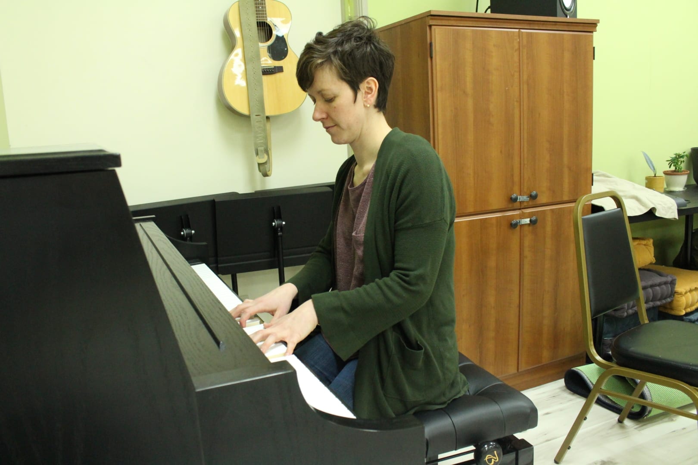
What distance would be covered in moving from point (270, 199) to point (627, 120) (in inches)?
91.7

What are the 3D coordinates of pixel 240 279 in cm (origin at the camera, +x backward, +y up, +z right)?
(-235, -19, -45)

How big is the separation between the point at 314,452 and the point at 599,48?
10.1 feet

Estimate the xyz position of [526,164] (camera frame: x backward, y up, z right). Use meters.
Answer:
(-2.38, 0.28, 0.74)

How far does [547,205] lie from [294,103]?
3.84 ft

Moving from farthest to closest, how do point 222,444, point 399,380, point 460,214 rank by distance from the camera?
point 460,214 → point 399,380 → point 222,444

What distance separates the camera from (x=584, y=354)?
2.70 metres

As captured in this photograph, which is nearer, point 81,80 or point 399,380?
point 399,380

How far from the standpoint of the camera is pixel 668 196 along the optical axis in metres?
2.72

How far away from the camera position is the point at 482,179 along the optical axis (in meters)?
2.29

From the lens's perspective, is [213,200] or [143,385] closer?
[143,385]

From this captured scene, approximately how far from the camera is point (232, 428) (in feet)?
1.98

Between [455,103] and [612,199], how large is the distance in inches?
38.4

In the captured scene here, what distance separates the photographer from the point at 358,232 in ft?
4.21

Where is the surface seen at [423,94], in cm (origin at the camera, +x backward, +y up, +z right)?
(-219, 53, 29)

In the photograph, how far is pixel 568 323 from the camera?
260 centimetres

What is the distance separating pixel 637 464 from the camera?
1957 millimetres

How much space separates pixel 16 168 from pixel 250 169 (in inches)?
73.6

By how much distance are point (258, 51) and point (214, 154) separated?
0.44 metres

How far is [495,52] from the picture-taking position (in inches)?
88.6

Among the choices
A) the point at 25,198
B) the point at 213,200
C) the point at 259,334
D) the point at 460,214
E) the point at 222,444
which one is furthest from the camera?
the point at 460,214

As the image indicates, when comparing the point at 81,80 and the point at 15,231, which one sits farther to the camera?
the point at 81,80

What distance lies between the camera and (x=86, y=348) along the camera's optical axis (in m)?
0.54
